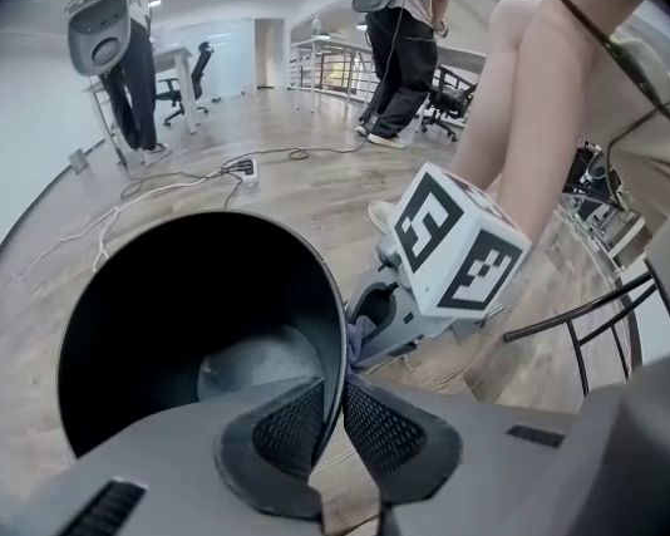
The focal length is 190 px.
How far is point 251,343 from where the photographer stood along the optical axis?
7.55 inches

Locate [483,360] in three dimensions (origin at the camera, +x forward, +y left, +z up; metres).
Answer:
(0.331, -0.335, -0.202)

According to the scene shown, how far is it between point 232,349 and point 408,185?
0.850 metres

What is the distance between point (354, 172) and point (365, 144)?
0.447m

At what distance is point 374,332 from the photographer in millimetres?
177

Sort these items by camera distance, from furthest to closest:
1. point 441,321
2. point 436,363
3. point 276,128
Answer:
1. point 276,128
2. point 436,363
3. point 441,321

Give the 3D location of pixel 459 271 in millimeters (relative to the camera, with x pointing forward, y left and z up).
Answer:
(91, -67, -1)

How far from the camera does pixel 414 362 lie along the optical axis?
0.327 metres

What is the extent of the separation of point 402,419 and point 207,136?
180.3 centimetres

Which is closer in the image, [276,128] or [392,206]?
[392,206]

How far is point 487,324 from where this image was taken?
388 millimetres

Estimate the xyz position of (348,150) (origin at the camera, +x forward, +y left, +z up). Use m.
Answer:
(0.957, -0.073, 0.647)

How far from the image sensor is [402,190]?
0.726m

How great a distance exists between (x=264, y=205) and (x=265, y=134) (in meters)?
0.871

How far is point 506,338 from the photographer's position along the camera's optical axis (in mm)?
355

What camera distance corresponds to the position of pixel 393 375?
1.014ft

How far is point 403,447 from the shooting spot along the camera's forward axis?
0.055 m

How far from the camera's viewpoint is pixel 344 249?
0.489 metres

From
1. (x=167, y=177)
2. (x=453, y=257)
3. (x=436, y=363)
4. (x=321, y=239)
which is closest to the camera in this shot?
(x=453, y=257)

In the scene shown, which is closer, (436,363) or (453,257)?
(453,257)

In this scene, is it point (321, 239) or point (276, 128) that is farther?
point (276, 128)

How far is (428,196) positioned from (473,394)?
414 millimetres

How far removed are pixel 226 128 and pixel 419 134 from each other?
1667 mm
